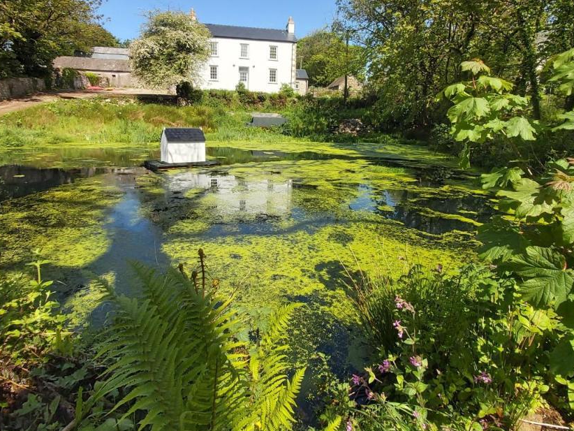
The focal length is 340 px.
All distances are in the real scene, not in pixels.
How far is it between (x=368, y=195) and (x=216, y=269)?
12.3 feet

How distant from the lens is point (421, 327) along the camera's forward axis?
2.13 meters

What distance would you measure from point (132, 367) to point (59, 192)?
580 centimetres

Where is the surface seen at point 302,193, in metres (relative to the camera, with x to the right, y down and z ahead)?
(0.28, -0.44, 6.34)

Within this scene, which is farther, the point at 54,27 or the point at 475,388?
the point at 54,27

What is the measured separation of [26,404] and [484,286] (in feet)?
7.70

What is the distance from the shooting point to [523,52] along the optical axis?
9.77 m

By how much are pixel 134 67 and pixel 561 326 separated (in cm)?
1945

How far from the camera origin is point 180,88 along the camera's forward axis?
18277 millimetres

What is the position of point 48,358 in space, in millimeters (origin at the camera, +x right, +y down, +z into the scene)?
(-1100, 643, 1627)

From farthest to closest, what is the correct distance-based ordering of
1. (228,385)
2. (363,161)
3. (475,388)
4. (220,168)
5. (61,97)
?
(61,97), (363,161), (220,168), (475,388), (228,385)

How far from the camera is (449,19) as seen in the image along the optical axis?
11137mm

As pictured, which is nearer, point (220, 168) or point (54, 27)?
point (220, 168)

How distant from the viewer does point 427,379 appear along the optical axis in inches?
76.3

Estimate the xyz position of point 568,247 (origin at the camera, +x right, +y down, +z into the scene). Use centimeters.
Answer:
(104, 11, 132)

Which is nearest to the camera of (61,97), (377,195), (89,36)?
(377,195)

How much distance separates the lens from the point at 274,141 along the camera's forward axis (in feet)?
48.4

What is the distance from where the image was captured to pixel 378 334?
2303 millimetres

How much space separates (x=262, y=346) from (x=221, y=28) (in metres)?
31.4

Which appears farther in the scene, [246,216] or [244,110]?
[244,110]

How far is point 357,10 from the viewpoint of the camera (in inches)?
659

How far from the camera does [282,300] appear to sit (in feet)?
9.24

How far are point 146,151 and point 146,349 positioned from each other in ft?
35.5
